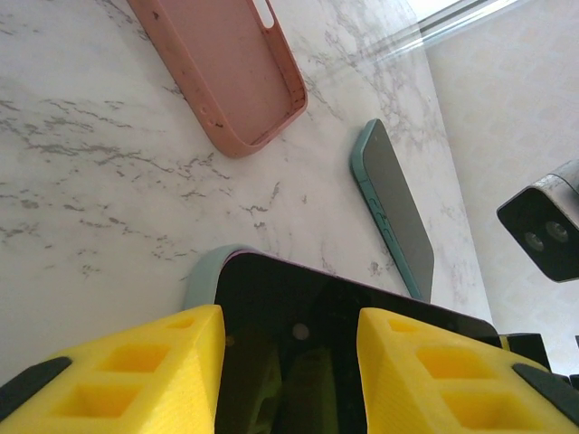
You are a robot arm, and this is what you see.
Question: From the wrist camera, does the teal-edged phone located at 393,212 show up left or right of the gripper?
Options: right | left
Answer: right

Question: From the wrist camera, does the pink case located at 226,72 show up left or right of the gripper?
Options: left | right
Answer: left

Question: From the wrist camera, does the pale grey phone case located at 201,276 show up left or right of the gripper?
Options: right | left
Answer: left

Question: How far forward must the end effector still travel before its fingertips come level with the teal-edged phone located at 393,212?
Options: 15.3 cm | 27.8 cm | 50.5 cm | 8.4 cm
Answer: 15.3 cm

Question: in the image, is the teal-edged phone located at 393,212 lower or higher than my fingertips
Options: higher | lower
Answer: higher

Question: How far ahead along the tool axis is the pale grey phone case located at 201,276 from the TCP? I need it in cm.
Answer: 1.5 cm

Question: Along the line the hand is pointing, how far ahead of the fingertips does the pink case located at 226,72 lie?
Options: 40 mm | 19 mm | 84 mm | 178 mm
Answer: 84 mm

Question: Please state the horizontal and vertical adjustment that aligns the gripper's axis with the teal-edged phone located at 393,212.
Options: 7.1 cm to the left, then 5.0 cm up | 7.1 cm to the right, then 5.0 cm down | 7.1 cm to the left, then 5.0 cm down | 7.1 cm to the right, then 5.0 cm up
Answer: 7.1 cm to the right, then 5.0 cm down

